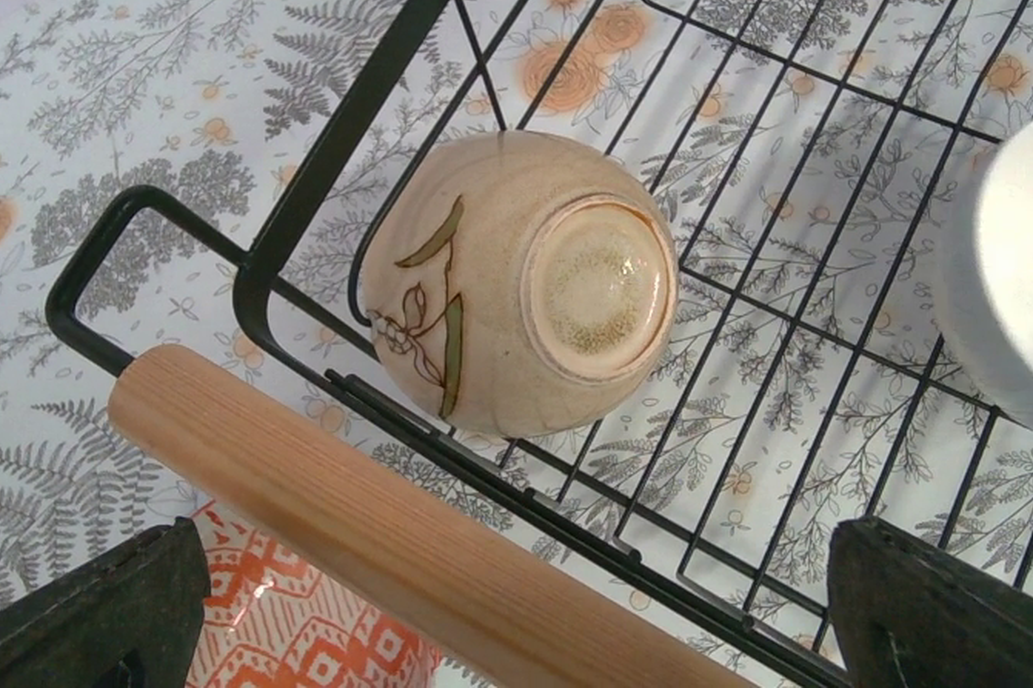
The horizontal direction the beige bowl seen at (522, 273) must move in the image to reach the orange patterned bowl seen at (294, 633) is left.
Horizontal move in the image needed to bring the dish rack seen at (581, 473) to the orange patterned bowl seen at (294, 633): left.
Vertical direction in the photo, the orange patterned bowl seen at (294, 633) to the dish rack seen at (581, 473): up.
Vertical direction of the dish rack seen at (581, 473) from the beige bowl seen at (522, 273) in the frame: down
